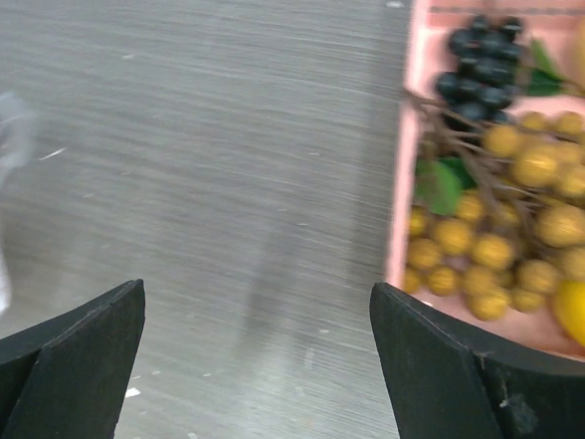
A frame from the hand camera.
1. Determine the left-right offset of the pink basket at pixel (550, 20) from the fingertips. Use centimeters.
I'd say 24.0 centimeters to the right.
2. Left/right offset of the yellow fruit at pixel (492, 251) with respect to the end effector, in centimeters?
Should be 15.6 centimeters to the right.
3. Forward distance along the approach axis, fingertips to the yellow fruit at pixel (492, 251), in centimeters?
Approx. 7.9 centimeters.
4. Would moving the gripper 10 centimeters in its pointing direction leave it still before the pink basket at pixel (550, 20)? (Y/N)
Y.
